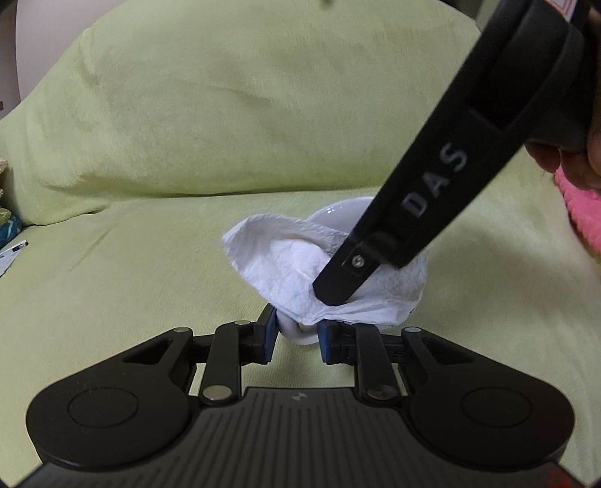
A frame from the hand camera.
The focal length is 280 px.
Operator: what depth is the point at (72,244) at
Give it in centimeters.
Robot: The point at (72,244) sits about 35.5 centimeters away.
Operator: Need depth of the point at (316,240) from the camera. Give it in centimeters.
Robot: Approximately 15.3 centimeters.
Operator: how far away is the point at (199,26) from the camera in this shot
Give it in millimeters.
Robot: 329 millimeters or so.
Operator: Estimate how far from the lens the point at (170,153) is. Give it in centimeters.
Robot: Roughly 45.2 centimeters.
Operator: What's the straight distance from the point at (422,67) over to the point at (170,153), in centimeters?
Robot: Roughly 45.5 centimeters.
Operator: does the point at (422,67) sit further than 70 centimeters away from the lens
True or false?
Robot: false
